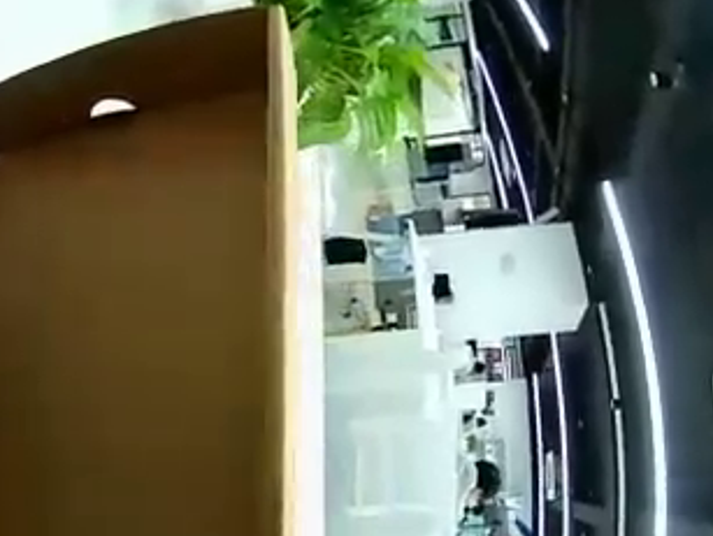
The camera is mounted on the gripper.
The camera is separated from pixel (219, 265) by 0.16 metres.
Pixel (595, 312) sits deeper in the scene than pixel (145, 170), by 4.73 metres.
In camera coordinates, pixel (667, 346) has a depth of 3.31 metres.
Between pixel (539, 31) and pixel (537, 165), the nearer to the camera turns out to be pixel (539, 31).
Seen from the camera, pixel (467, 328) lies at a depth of 5.16 metres.
